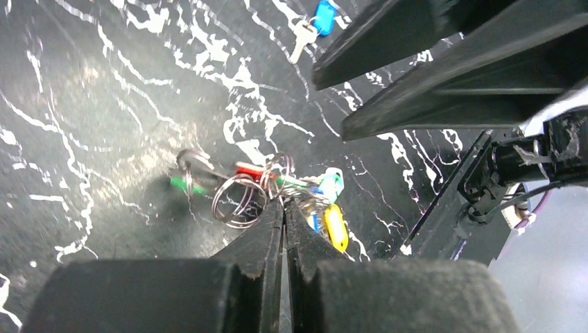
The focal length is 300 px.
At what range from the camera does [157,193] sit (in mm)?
225

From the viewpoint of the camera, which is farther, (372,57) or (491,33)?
(372,57)

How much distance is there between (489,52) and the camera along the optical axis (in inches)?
3.47

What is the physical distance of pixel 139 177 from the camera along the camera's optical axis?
0.22m

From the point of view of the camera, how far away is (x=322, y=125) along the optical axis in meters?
0.31

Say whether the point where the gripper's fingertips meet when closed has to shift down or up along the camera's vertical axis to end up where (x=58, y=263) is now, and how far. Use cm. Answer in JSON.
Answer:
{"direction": "down", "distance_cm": 4.3}

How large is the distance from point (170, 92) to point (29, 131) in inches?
3.81

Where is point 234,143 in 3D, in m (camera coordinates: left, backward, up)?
(0.047, -0.261, 0.023)

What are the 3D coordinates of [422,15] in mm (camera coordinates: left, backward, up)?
(-55, -122, 63)

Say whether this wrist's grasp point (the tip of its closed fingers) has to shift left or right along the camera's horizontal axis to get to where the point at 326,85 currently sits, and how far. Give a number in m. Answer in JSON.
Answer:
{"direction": "right", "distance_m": 0.020}

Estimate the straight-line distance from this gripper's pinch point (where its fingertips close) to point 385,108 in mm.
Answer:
68

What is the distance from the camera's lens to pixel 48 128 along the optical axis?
0.658 feet

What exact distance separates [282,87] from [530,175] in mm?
354

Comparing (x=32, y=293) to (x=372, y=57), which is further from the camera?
(x=32, y=293)

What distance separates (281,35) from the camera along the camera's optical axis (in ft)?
1.00

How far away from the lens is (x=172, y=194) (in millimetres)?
230

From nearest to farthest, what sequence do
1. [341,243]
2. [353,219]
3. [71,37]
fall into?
[71,37]
[341,243]
[353,219]

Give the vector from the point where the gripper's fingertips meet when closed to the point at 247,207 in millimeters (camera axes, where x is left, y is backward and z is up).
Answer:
(32, -103, -14)

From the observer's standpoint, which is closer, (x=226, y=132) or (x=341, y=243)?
(x=226, y=132)

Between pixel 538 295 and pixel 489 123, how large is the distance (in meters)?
0.47

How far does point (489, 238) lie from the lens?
0.41m

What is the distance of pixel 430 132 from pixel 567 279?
0.37 m

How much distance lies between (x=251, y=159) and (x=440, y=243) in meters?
0.26

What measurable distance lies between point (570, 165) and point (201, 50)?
418mm

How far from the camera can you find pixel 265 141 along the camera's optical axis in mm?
276

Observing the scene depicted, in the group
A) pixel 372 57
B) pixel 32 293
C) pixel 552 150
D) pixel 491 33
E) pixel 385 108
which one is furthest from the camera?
pixel 552 150

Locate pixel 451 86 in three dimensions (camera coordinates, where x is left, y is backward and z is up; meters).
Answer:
(-0.057, -0.105, 0.029)
